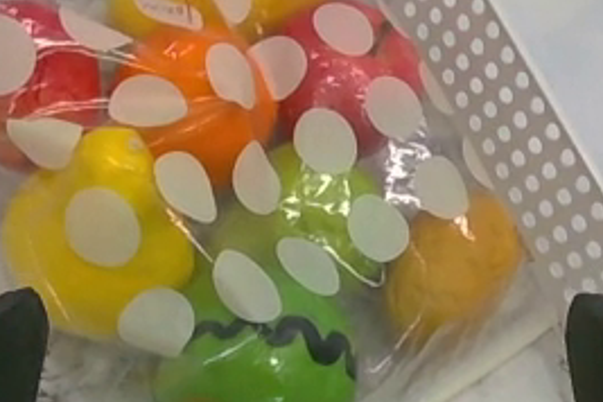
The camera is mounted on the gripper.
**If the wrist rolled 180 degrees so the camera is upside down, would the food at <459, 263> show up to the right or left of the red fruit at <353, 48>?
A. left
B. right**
A. left

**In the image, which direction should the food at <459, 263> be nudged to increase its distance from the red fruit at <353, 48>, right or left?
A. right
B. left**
A. right

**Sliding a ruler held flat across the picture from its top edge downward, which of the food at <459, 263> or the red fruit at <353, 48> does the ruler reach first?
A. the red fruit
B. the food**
A. the red fruit

